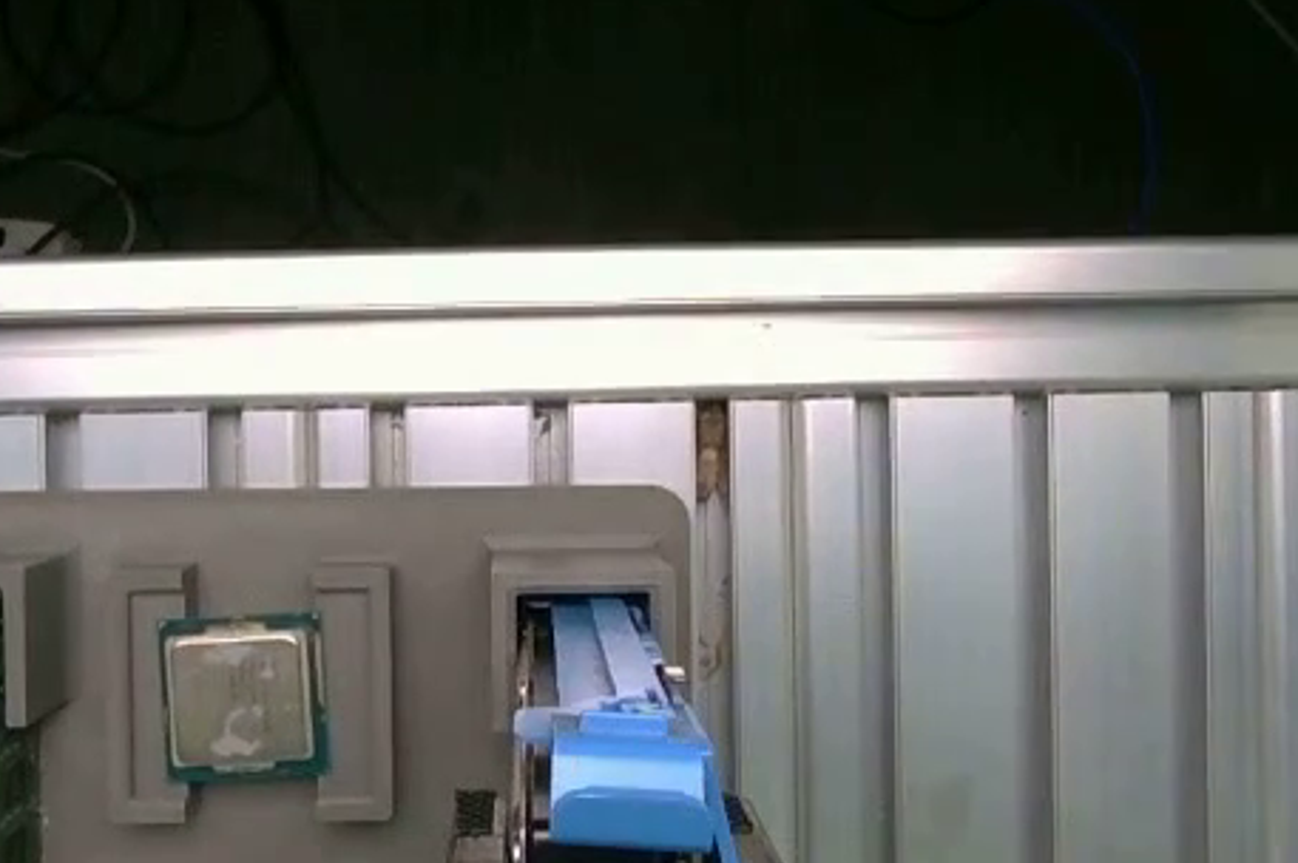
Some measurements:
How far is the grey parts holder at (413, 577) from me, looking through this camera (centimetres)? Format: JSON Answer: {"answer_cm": 26.5}
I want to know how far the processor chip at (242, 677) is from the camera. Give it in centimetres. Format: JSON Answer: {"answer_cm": 25.4}
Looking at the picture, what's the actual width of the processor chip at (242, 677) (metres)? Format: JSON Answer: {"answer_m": 0.035}
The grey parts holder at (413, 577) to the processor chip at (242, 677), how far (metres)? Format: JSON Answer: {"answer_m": 0.044}
